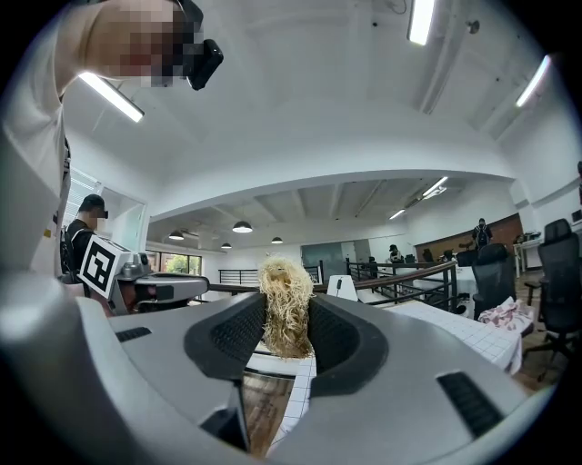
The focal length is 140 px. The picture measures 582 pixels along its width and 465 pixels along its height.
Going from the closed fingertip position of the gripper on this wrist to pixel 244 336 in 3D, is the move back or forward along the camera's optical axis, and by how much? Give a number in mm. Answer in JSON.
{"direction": "back", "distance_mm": 31}

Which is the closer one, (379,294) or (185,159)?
(185,159)

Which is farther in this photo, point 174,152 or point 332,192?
point 332,192

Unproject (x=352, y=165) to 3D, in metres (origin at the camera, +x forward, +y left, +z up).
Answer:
(1.388, -0.721, 0.704)

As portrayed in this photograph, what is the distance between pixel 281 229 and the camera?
629.6 centimetres

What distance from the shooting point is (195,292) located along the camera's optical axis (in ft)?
0.55

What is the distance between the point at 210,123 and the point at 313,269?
19.566 feet

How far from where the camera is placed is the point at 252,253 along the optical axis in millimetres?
6324

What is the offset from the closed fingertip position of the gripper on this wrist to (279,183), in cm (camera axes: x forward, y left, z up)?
(141.1, 9.0, 56.8)

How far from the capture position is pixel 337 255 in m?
5.85

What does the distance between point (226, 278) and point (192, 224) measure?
122.01 inches

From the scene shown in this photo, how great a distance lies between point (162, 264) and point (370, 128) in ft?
26.23

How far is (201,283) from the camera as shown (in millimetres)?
176

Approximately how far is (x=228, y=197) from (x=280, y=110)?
1.58 meters

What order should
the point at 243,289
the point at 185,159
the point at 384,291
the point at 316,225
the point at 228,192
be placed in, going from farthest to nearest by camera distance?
the point at 316,225 > the point at 384,291 > the point at 185,159 > the point at 228,192 > the point at 243,289

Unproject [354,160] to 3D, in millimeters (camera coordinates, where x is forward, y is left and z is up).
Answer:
(1402, -760, 784)

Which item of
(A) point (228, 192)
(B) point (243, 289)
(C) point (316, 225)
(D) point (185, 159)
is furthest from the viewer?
(C) point (316, 225)

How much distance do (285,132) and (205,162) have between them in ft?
4.41

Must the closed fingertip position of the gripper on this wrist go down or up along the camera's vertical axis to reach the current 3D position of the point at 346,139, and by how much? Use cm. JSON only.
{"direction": "up", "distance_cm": 118.3}

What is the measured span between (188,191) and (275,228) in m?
4.64

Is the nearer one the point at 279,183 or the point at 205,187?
the point at 279,183

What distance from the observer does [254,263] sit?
6.22 m

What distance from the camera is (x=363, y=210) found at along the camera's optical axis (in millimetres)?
5294

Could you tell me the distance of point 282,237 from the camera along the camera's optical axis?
6.23 m

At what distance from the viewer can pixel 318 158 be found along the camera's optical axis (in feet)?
4.88

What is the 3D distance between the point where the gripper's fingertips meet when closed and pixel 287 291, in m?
0.009

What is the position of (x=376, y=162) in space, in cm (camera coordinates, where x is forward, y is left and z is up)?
(134.3, -102.7, 76.7)
